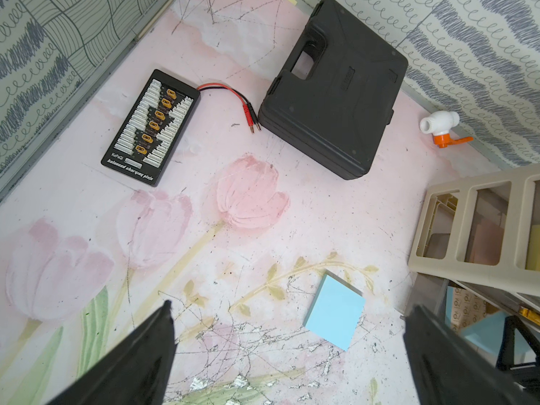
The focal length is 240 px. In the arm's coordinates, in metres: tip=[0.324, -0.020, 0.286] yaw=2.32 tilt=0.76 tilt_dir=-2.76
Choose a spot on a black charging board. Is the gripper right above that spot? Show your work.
Black charging board: at (151, 126)
Spot straight below the gripper: (229, 265)
Gap right in the picture ~ -0.113 m
Gap up in the picture ~ 0.172 m
Picture right, in the arm's axes = (cos(yaw), sin(yaw)) = (cos(2.32), sin(2.32)) = (-0.681, 0.732)
Picture up, in the arm's axes = (-sin(yaw), cos(yaw)) = (-0.732, -0.681)
Move = gap right * picture right + gap up * picture up = -0.113 * (-0.681, 0.732) + 0.172 * (-0.732, -0.681) = (-0.049, -0.200) m
Target = tip + move = (0.324, -0.020) + (-0.049, -0.200) = (0.275, -0.220) m
Distance to move = sqrt((-0.049)**2 + (-0.200)**2) = 0.206 m
Lined up (within 0.02 m)? 0.206 >= 0.02, so no
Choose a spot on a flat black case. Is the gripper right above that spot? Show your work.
Flat black case: at (331, 87)
Spot straight below the gripper: (229, 265)
Gap right in the picture ~ 0.132 m
Gap up in the picture ~ 0.243 m
Picture right, in the arm's axes = (cos(yaw), sin(yaw)) = (cos(2.32), sin(2.32)) = (-0.681, 0.732)
Picture up, in the arm's axes = (-sin(yaw), cos(yaw)) = (-0.732, -0.681)
Move = gap right * picture right + gap up * picture up = 0.132 * (-0.681, 0.732) + 0.243 * (-0.732, -0.681) = (-0.268, -0.069) m
Target = tip + move = (0.324, -0.020) + (-0.268, -0.069) = (0.056, -0.089) m
Distance to move = sqrt((-0.268)**2 + (-0.069)**2) = 0.277 m
Lined up (within 0.02 m)? 0.277 >= 0.02, so no
